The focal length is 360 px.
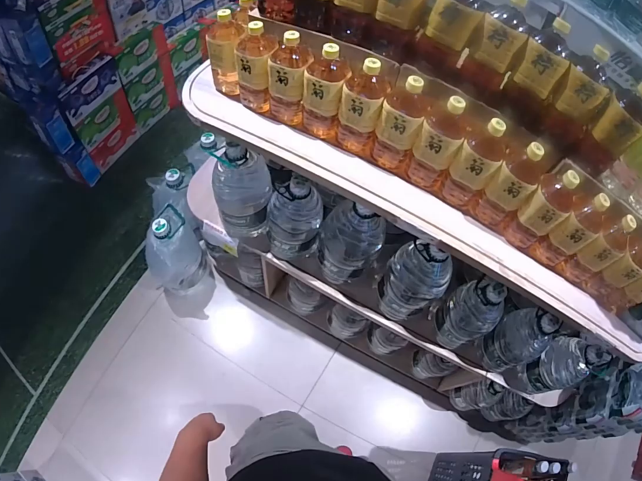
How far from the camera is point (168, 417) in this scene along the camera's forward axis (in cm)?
130.2

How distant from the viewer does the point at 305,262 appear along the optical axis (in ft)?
3.566

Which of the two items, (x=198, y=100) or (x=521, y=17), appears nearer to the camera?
(x=521, y=17)

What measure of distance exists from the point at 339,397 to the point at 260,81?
1250 mm

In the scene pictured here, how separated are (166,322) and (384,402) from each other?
1023 mm

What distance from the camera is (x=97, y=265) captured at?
5.251ft

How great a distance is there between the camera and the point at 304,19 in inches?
24.76

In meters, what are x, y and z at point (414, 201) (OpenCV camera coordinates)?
(0.191, -0.079, 0.716)

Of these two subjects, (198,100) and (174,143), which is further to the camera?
(174,143)

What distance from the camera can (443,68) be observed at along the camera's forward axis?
0.592m

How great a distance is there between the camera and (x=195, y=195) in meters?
1.156

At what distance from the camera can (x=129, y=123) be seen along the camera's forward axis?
1.814 m

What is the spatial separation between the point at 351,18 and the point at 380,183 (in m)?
0.344

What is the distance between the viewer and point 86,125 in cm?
151.6

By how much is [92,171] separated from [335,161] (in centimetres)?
158.8

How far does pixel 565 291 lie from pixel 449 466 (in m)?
0.875

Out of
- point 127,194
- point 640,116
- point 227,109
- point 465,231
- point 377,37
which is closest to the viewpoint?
point 640,116

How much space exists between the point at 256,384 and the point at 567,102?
1439mm

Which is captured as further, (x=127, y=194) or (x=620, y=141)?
(x=127, y=194)

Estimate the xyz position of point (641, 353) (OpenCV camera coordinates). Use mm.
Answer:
(842, 287, 624)

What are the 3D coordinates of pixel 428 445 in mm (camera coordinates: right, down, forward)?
(470, 889, 1339)

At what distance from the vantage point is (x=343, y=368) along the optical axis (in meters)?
1.482

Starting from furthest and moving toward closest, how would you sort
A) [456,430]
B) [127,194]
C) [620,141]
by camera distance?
[127,194] → [456,430] → [620,141]
